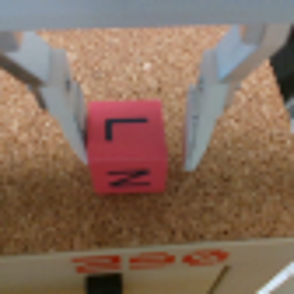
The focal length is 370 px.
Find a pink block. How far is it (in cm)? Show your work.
Position in the image: (127, 148)
Edge pixels: (127, 103), (127, 190)
Span in pixels = 190 − 103 = 87 px
True span ≈ 4.4 cm
Depth = focal length × true span ÷ span in pixels = 370 × 4.4 ÷ 87 = 18.7 cm
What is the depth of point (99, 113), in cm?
18.6
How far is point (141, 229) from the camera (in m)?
0.177
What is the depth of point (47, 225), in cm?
17.8
